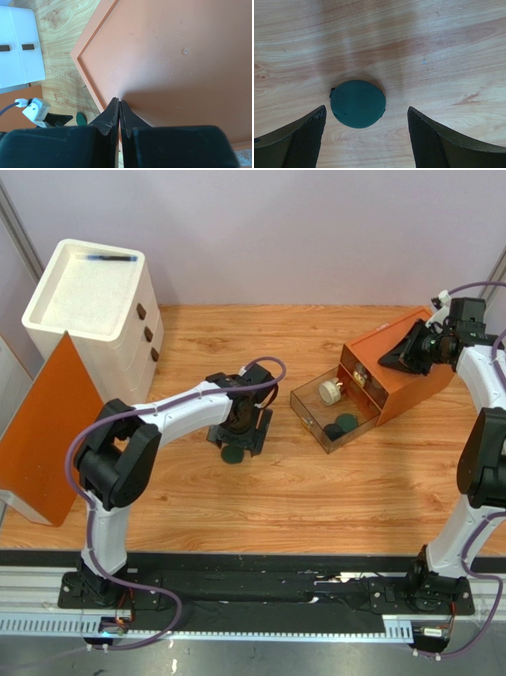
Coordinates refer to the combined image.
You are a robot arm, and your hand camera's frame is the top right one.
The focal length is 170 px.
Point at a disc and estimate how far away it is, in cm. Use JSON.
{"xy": [357, 104], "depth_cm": 15.6}
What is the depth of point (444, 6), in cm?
11.4
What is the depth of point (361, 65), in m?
0.14
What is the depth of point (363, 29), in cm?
12.7
